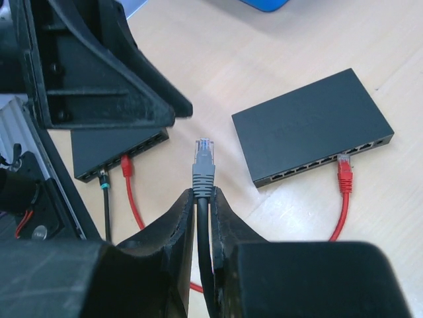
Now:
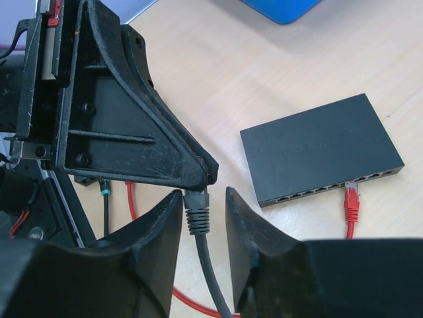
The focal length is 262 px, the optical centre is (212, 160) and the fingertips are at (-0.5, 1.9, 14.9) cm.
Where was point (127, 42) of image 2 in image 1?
[106, 10]
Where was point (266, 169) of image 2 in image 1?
[258, 149]
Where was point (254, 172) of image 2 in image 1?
[247, 153]
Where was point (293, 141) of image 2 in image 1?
[284, 119]
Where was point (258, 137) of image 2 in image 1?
[249, 119]
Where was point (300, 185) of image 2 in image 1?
[293, 162]
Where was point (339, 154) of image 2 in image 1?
[329, 128]
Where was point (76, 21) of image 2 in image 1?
out of view
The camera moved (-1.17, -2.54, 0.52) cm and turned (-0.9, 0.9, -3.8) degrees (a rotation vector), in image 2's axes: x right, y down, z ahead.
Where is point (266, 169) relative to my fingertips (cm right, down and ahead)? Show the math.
Match in image 1: (258, 149)
Lens distortion: small
With the camera's turn undone = (258, 149) rotated by (0.9, -0.9, 3.8) degrees = (255, 148)
Disparity in y = 148 - 169 = -21 px
Pixels from centre = 148 - 160 = -12 px
Depth = (focal length * move down - pixels from centre * move ahead) / disparity = (262 * (-2.54) - (-12) * 0.52) / (-21) = (-665.48 - (-6.24)) / (-21) = -659.24 / (-21) = 31.4 cm
Right of the camera = (x - centre x) * depth / focal length = (266 - 212) * 31.4 / 262 = 6.5 cm
Down from the camera = (y - centre y) * depth / focal length = (169 - 160) * 31.4 / 262 = 1.1 cm
Offset = (right, down, depth) - fingertips = (6.5, 1.1, 31.4) - (-0.5, 1.9, 14.9) = (7.0, -0.8, 16.5) cm
Would closing now pinch that exact spot? no
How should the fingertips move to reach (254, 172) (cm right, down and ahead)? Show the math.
Match in image 1: (247, 153)
Lens distortion: small
With the camera's turn undone = (247, 153) rotated by (0.9, -0.9, 3.8) degrees = (243, 151)
Disparity in y = 151 - 172 = -21 px
Pixels from centre = 151 - 160 = -9 px
Depth = (focal length * move down - pixels from centre * move ahead) / disparity = (262 * (-2.54) - (-9) * 0.52) / (-21) = (-665.48 - (-4.68)) / (-21) = -660.8 / (-21) = 31.5 cm
Right of the camera = (x - centre x) * depth / focal length = (254 - 212) * 31.5 / 262 = 5.0 cm
Down from the camera = (y - centre y) * depth / focal length = (172 - 160) * 31.5 / 262 = 1.4 cm
Offset = (right, down, depth) - fingertips = (5.0, 1.4, 31.5) - (-0.5, 1.9, 14.9) = (5.5, -0.5, 16.6) cm
Would closing now pinch that exact spot? no
